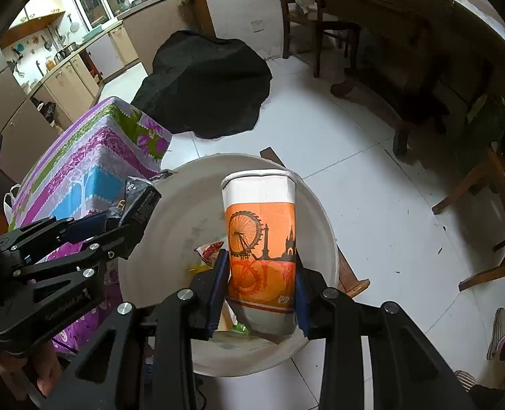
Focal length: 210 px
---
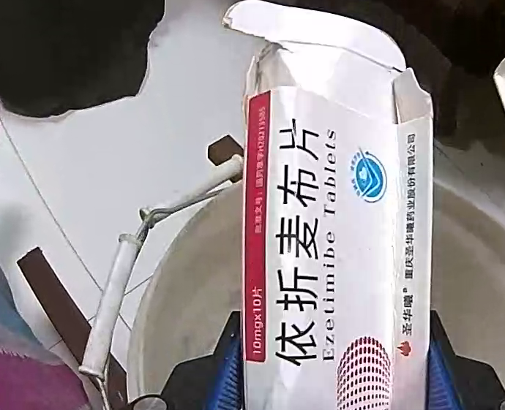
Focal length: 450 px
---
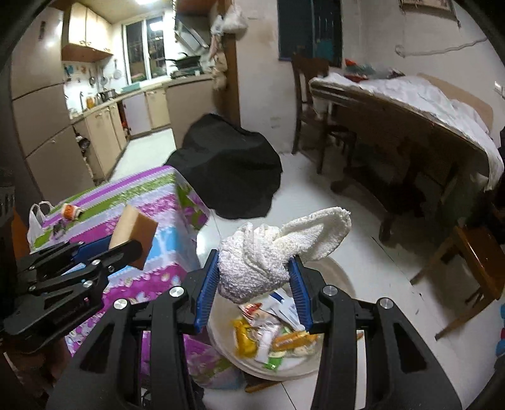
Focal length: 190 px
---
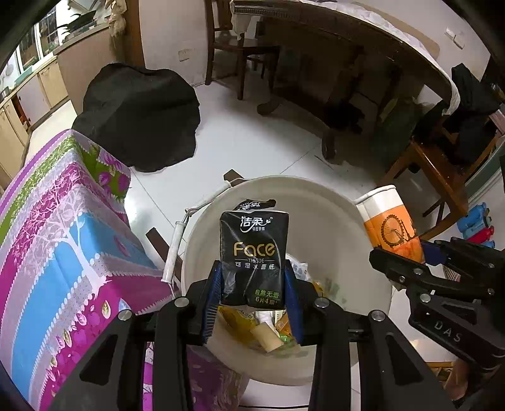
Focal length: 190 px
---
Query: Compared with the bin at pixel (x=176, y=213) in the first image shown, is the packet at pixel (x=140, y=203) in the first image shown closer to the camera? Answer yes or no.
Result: Yes
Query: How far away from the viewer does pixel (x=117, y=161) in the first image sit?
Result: Roughly 33.0 cm from the viewpoint.
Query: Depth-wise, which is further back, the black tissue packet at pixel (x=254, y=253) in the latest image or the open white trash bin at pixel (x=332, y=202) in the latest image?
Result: The open white trash bin, by depth.
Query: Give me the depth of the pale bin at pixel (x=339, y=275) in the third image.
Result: Estimated at 30.7 cm.
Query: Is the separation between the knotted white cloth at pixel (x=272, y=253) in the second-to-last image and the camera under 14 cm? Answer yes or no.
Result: Yes
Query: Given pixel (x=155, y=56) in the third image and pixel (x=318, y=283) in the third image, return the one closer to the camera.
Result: Pixel (x=318, y=283) in the third image is closer.
